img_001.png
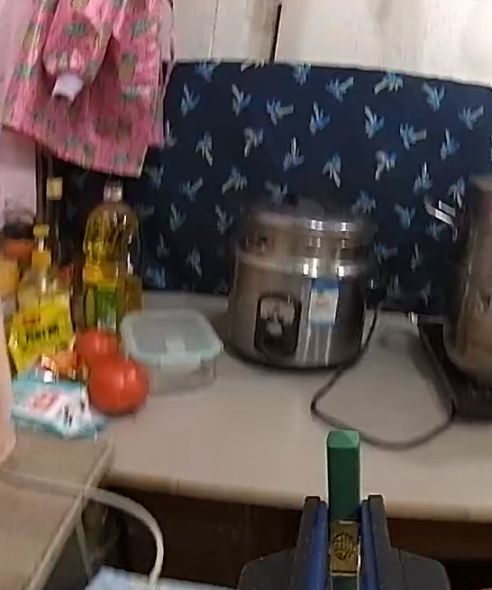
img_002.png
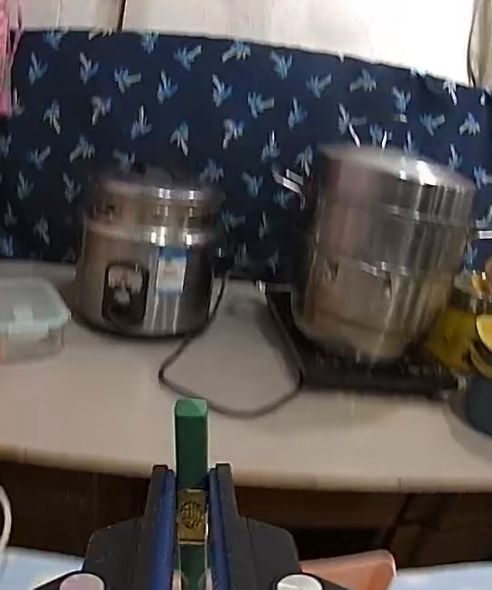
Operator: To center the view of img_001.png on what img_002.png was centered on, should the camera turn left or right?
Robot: right
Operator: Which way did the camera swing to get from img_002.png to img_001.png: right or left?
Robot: left
